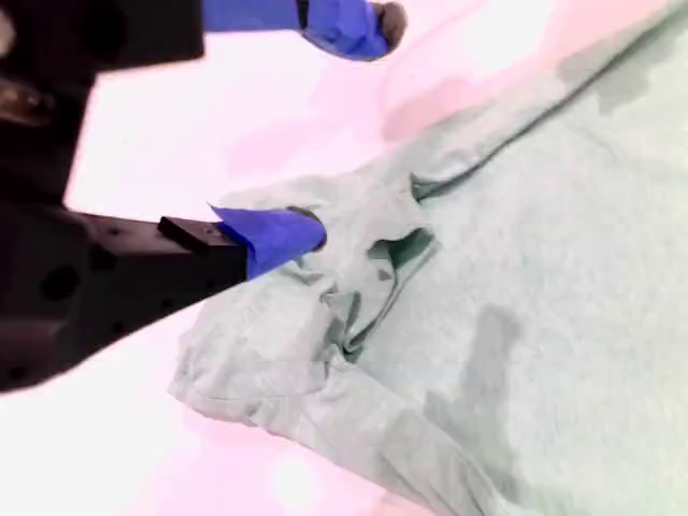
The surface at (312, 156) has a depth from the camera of 0.223 m.
